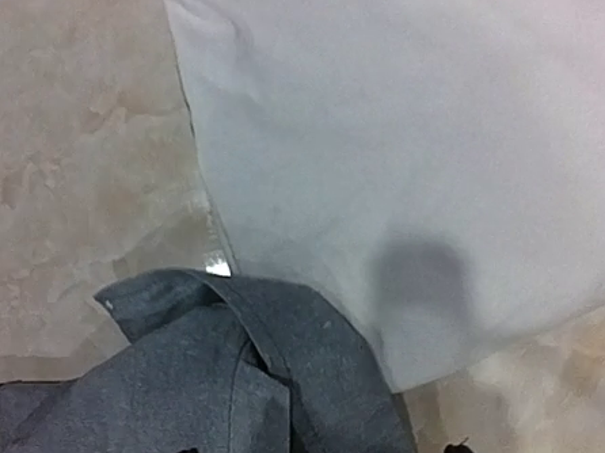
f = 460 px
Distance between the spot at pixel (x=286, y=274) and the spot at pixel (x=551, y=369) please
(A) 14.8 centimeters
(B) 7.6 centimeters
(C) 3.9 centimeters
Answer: (A)
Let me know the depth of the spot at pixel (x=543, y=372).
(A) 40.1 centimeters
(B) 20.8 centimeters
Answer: (B)
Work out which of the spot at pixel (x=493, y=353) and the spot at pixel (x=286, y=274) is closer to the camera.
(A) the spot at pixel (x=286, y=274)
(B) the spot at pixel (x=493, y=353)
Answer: (A)
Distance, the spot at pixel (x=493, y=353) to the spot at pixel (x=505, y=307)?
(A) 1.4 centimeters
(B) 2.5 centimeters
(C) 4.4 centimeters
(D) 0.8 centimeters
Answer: (C)
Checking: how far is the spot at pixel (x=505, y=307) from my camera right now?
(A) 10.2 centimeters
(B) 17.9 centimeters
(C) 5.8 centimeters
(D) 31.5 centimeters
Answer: (B)
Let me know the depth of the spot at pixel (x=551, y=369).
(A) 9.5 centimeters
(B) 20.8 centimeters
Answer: (B)
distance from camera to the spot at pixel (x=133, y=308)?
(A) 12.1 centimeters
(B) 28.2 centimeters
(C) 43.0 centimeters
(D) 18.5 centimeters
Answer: (D)
